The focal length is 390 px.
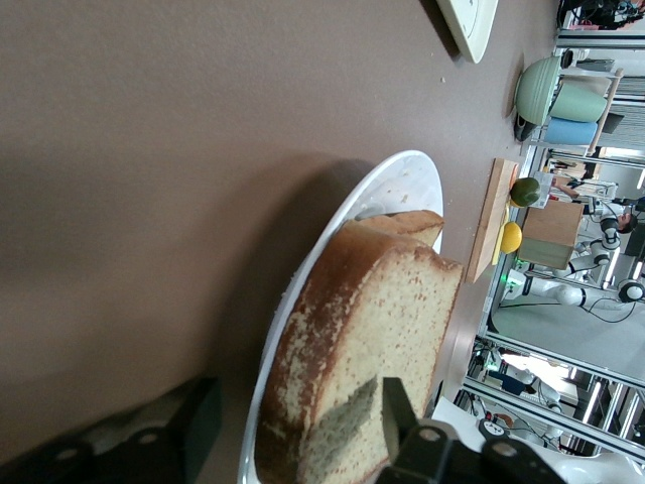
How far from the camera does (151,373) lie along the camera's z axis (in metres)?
0.127

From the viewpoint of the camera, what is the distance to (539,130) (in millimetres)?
1031

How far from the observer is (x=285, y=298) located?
0.149m

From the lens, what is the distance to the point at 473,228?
671 millimetres

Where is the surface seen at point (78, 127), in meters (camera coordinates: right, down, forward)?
(-0.057, -0.027, 0.089)

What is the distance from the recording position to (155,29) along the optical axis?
0.326 feet

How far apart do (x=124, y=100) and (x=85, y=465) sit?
0.310ft

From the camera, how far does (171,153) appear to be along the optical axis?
0.113 metres

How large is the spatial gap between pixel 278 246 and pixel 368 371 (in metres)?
0.065

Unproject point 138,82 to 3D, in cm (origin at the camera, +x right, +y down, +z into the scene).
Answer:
(-4.8, -4.2, 9.9)

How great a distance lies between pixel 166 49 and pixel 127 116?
0.070 feet

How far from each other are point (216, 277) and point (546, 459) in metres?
0.789

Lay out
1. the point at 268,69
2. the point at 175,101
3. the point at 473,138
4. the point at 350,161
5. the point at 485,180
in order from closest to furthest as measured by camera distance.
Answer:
the point at 175,101
the point at 268,69
the point at 350,161
the point at 473,138
the point at 485,180

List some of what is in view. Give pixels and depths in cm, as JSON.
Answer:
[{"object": "bread", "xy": [394, 314], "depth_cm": 15.2}]

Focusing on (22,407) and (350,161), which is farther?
(350,161)

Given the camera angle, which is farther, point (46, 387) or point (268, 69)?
point (268, 69)

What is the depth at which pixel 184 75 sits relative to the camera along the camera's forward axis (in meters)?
0.110

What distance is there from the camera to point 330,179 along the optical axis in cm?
19.7
